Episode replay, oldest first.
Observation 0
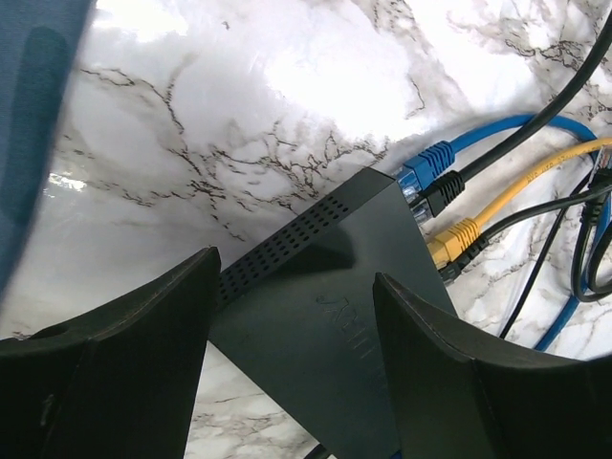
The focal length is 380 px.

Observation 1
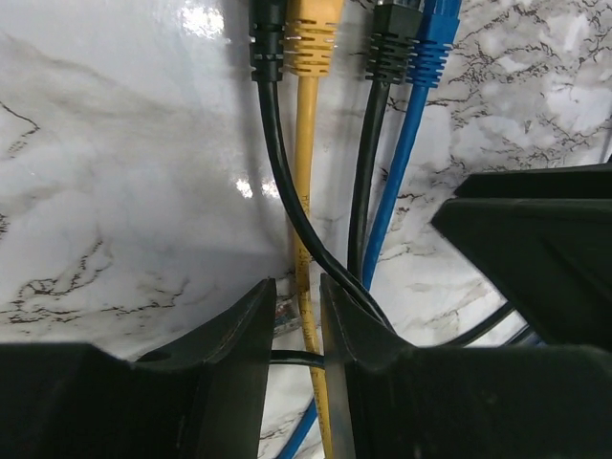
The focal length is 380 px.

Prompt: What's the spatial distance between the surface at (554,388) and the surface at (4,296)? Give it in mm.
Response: 132

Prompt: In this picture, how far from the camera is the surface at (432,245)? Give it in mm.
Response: 194

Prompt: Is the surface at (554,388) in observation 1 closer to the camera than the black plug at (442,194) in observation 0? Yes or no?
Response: yes

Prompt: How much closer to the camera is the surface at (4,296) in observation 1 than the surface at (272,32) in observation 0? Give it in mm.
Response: 30

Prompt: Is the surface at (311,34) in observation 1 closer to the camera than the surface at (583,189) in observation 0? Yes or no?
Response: yes

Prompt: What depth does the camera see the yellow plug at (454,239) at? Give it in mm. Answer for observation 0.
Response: 188

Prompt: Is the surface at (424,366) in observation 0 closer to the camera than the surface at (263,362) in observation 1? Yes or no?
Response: yes

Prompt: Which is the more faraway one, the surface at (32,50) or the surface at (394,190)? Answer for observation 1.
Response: surface at (394,190)

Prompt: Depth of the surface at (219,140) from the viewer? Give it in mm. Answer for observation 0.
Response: 145

